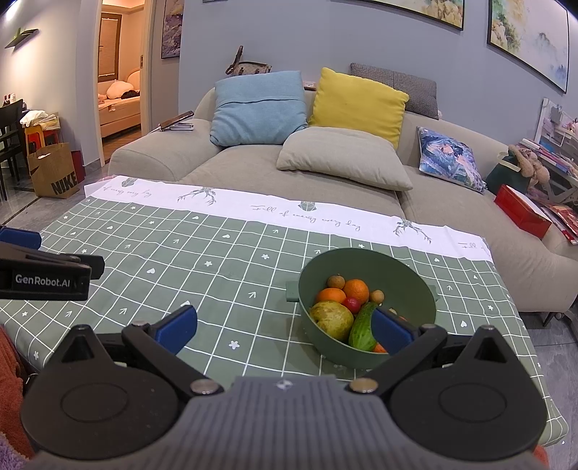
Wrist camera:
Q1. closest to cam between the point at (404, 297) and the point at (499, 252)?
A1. The point at (404, 297)

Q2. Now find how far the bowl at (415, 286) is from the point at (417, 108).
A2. Around 121 cm

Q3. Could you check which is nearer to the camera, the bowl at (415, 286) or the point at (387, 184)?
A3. The bowl at (415, 286)

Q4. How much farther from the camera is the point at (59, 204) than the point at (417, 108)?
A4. Around 22 cm

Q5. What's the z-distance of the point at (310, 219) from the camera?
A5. Around 64 cm

